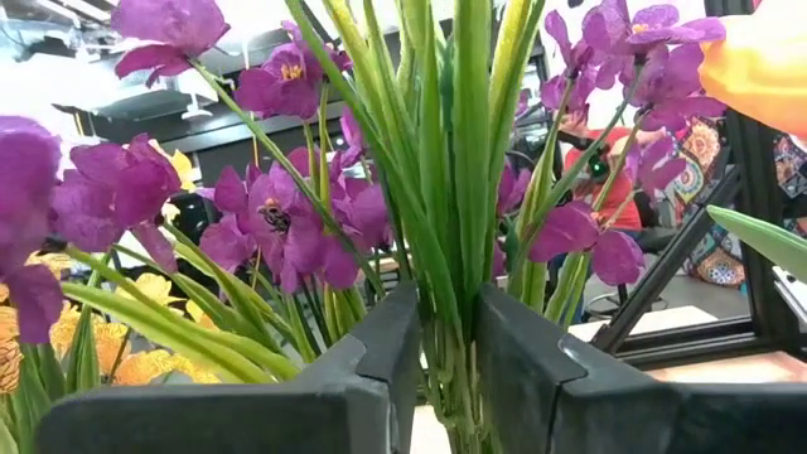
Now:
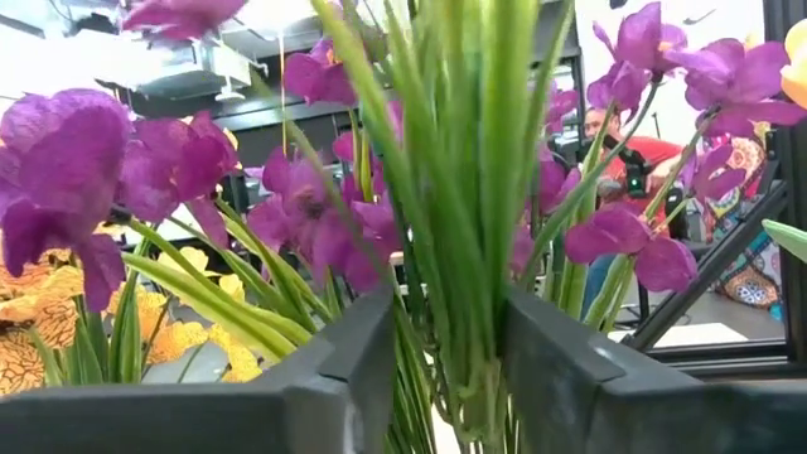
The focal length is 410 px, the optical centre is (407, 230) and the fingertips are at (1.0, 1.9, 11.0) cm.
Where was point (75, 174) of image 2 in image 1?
[2, 204]
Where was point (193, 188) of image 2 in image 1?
[135, 213]
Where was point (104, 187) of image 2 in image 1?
[34, 216]
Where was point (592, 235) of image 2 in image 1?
[547, 233]
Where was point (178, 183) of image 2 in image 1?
[118, 209]
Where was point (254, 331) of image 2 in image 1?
[211, 353]
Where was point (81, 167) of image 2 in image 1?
[6, 196]
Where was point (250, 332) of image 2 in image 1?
[208, 355]
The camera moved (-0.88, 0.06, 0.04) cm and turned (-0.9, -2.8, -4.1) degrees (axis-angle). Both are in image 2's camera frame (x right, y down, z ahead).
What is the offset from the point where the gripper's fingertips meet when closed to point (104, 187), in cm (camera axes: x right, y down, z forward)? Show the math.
Same point in image 1: (34, 216)
Lens distortion: small
Corrected for the turn = (34, 216) rotated by (0.9, 2.8, 4.1) degrees = (71, 185)
Parallax in x = 71 - 104 = -33 px
Pixels from centre = 71 - 407 = -336 px
Depth = (focal length * move right - pixels from centre * move ahead) / parallax = (410 * (-0.88) - (-336) * 0.04) / (-33) = (-360.8 - (-13.44)) / (-33) = -347.36 / (-33) = 10.5 cm
Right of the camera = (x - centre x) * depth / focal length = (104 - 407) * 10.5 / 410 = -7.8 cm
Down from the camera = (y - centre y) * depth / focal length = (187 - 230) * 10.5 / 410 = -1.1 cm
From the fingertips = (right, down, depth) - fingertips = (-7.8, -1.1, 10.5) - (1.0, 1.9, 11.0) = (-8.8, -3.0, -0.5) cm
Between the fingers? no
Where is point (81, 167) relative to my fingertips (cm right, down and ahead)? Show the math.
Same point in image 1: (6, 196)
Lens distortion: small
Corrected for the turn = (6, 196) rotated by (0.9, 2.8, 4.1) degrees = (46, 164)
Parallax in x = 46 - 81 = -35 px
Pixels from centre = 46 - 407 = -361 px
Depth = (focal length * move right - pixels from centre * move ahead) / parallax = (410 * (-0.88) - (-361) * 0.04) / (-35) = (-360.8 - (-14.44)) / (-35) = -346.36 / (-35) = 9.9 cm
Right of the camera = (x - centre x) * depth / focal length = (81 - 407) * 9.9 / 410 = -7.9 cm
Down from the camera = (y - centre y) * depth / focal length = (167 - 230) * 9.9 / 410 = -1.5 cm
From the fingertips = (right, down, depth) - fingertips = (-7.9, -1.5, 9.9) - (1.0, 1.9, 11.0) = (-8.9, -3.4, -1.1) cm
Between the fingers? no
